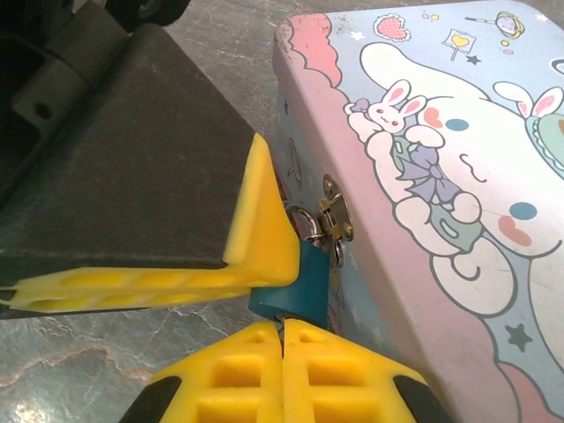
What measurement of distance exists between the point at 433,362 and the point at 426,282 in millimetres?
19

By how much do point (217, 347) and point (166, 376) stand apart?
0.013m

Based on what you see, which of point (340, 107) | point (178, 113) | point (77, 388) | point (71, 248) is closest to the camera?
point (71, 248)

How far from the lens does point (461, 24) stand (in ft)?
0.492

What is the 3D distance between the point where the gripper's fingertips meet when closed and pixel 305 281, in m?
0.016

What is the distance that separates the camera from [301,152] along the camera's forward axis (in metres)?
0.138

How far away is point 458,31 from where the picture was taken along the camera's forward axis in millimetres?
147

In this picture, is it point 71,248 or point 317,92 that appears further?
point 317,92

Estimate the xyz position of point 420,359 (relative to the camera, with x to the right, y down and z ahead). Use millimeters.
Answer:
(32, 36, 81)

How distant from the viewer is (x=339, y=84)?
12.7cm

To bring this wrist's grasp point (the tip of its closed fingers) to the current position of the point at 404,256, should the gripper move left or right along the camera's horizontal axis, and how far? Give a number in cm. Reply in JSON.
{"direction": "right", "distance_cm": 3.1}

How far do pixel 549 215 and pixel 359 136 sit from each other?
60 mm

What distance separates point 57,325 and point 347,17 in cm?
18.9

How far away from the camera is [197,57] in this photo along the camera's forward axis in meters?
0.258

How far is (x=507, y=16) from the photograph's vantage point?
15.4 centimetres

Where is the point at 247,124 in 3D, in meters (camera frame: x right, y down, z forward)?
(-0.009, -0.020, 0.082)

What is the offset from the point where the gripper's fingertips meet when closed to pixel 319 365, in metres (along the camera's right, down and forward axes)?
(0.007, -0.003, -0.022)

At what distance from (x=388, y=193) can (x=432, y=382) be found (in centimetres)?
5.0

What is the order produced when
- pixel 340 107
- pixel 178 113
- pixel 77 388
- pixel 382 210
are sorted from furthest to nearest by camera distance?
pixel 77 388
pixel 340 107
pixel 382 210
pixel 178 113

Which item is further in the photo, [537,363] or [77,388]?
[77,388]

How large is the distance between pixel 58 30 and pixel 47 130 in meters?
0.023

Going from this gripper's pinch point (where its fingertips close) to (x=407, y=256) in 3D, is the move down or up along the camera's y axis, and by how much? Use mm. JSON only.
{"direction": "up", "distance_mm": 22}

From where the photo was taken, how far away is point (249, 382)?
73 mm

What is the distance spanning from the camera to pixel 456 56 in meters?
0.137

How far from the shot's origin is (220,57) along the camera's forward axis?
0.258 metres

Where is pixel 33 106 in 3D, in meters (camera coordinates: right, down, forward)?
(-0.040, -0.016, 0.054)

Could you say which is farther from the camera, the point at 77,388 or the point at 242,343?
the point at 77,388
